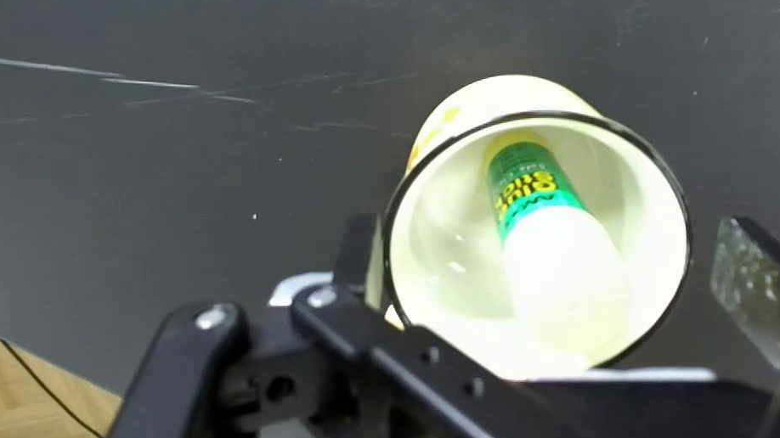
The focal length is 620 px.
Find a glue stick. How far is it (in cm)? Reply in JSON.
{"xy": [565, 274], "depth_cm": 16.1}
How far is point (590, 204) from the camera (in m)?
0.212
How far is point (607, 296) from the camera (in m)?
0.161
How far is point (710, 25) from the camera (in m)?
0.254
